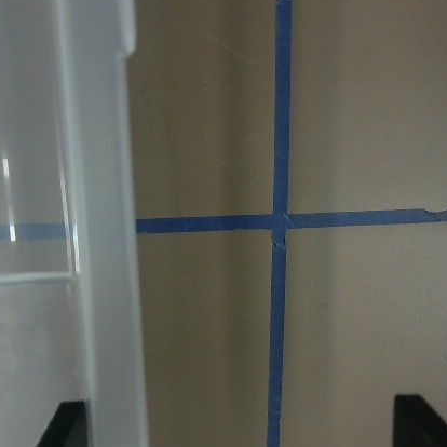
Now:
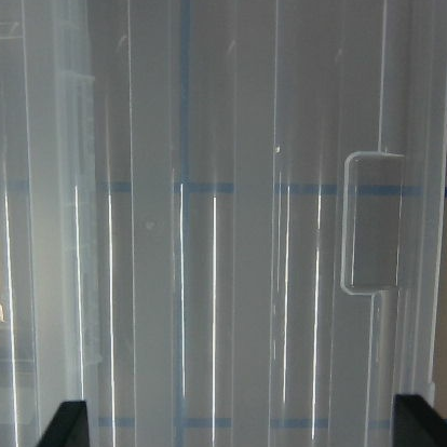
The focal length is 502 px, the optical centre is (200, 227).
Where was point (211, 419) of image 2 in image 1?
out of view
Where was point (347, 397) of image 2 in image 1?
out of view
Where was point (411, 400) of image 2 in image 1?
on the gripper
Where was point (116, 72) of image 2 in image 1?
out of view
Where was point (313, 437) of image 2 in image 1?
out of view
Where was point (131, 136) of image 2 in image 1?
out of view
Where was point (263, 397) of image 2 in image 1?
out of view
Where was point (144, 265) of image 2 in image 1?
out of view
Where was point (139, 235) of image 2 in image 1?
out of view
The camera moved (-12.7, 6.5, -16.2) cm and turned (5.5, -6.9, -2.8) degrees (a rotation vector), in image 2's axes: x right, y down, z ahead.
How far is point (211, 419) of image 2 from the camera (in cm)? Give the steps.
In image 1: out of view, so can't triangulate
Depth ≈ 50.7 cm
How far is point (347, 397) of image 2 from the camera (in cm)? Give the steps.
In image 1: out of view, so can't triangulate
Depth ≈ 50.6 cm
